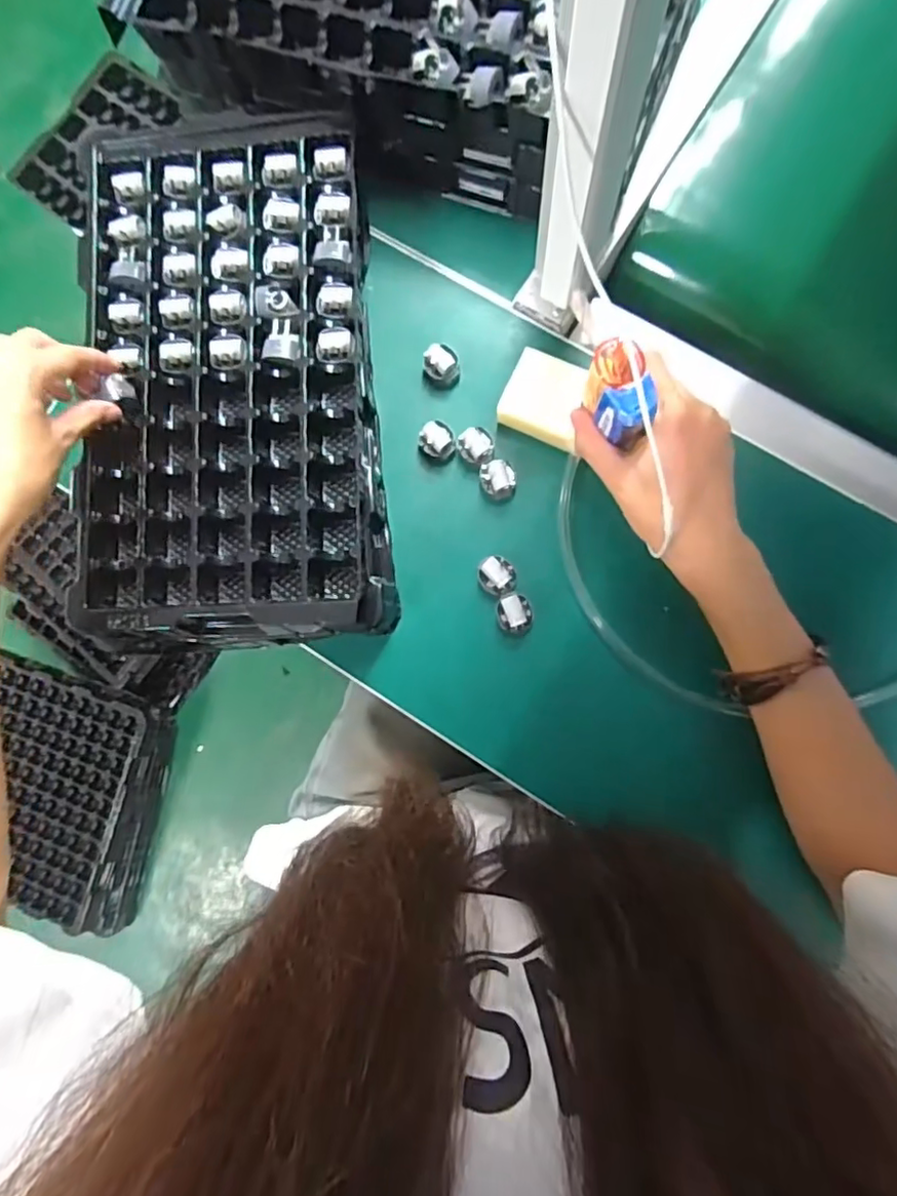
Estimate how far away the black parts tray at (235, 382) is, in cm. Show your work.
Opposite edges: (190, 119), (242, 646)
Real span: about 38.0 cm
Span in pixels = sqrt((242 - 190)^2 + (646 - 119)^2) = 530 px
Focal length: about 620 px
Depth = focal length * real span / span in pixels = 620 * 38.0 / 530 = 44.5 cm
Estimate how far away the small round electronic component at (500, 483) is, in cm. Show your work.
Opposite edges: (497, 458), (497, 502)
Real span: about 3.2 cm
Span in pixels = 502 - 458 = 44 px
Depth = focal length * real span / span in pixels = 620 * 3.2 / 44 = 45.1 cm
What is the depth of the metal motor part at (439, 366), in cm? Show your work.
Opposite edges: (441, 343), (441, 389)
Real span: about 3.4 cm
Span in pixels = 389 - 343 = 46 px
Depth = focal length * real span / span in pixels = 620 * 3.4 / 46 = 45.8 cm
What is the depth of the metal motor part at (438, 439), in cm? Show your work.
Opposite edges: (436, 420), (436, 463)
Real span: about 3.1 cm
Span in pixels = 463 - 420 = 43 px
Depth = focal length * real span / span in pixels = 620 * 3.1 / 43 = 44.7 cm
